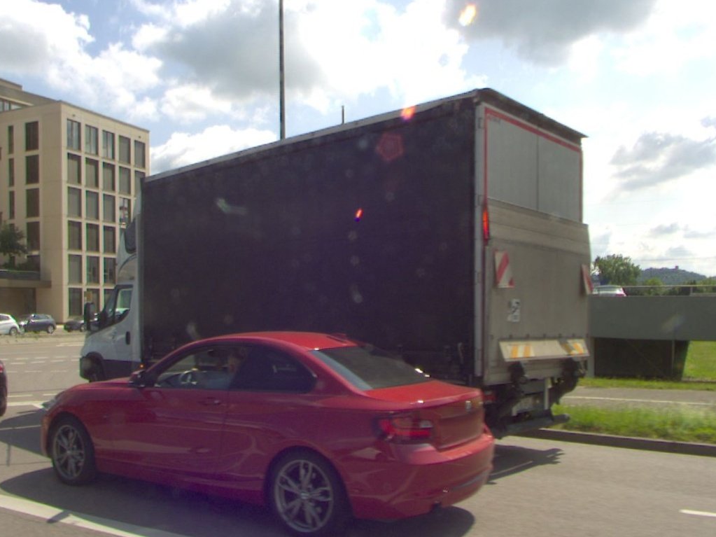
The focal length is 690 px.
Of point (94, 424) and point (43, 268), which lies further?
point (43, 268)

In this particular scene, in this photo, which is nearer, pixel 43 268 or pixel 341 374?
pixel 341 374

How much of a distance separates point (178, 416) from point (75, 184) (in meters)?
74.9

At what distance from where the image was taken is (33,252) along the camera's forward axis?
241 feet

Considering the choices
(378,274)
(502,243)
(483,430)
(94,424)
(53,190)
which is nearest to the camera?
(483,430)

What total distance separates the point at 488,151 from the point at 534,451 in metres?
3.61

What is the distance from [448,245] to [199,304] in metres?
4.22

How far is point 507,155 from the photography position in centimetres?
729

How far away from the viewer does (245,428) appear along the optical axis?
16.6 feet

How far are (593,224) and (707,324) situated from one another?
1435 centimetres

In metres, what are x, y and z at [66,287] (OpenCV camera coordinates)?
(-31.36, 1.92, 71.70)

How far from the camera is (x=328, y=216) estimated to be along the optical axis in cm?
833

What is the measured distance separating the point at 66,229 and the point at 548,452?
2843 inches

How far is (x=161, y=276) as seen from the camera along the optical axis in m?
10.6

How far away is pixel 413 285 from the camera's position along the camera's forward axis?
24.6ft

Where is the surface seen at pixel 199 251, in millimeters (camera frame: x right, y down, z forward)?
(-2311, -242, 9915)

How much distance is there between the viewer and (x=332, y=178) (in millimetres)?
8337

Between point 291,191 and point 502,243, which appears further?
point 291,191

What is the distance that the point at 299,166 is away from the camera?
8770 mm

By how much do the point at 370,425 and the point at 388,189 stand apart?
3.69 m

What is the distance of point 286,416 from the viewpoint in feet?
16.2

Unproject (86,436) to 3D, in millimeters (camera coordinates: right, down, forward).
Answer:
(-2452, 1453, 5934)

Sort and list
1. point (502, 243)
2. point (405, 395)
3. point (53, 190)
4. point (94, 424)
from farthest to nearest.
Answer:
1. point (53, 190)
2. point (502, 243)
3. point (94, 424)
4. point (405, 395)
